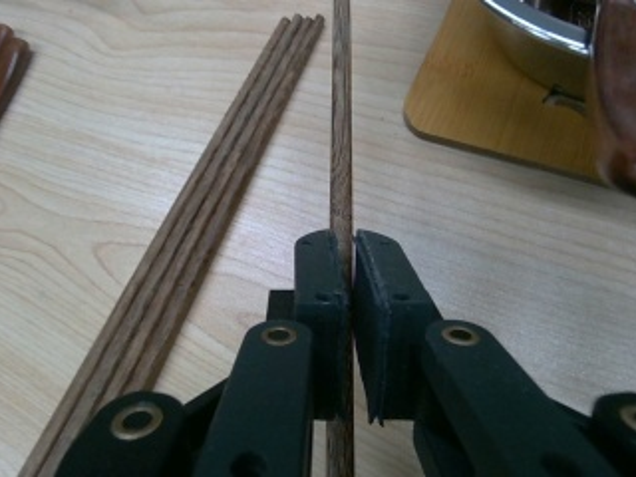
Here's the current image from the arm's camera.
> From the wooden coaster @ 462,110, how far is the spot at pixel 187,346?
129 millimetres.
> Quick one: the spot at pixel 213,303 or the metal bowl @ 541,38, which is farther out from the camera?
The spot at pixel 213,303.
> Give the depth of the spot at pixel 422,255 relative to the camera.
145 millimetres.
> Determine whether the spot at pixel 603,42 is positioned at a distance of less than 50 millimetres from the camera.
No.
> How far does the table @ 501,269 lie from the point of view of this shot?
139 millimetres.
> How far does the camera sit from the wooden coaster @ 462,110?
159 millimetres.
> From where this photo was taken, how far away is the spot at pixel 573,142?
147 millimetres.
